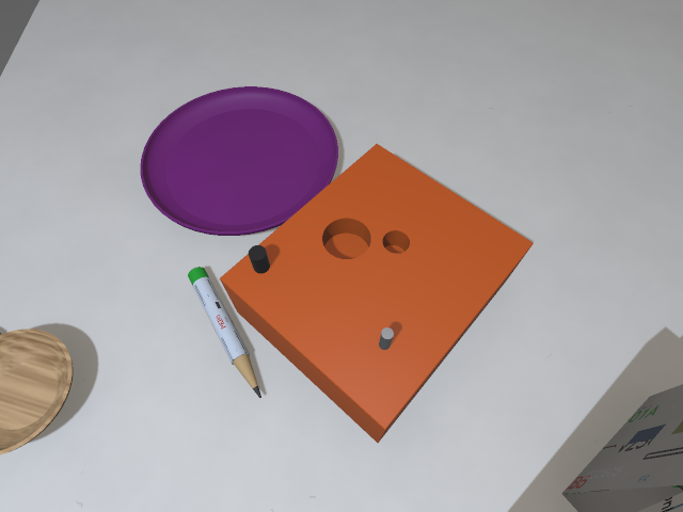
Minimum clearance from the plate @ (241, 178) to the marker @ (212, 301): 1.2 in
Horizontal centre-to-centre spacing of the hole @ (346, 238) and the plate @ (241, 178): 6.2 in
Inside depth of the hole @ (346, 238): 0.8 in
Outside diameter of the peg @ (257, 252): 0.5 in
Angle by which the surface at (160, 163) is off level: 21 degrees
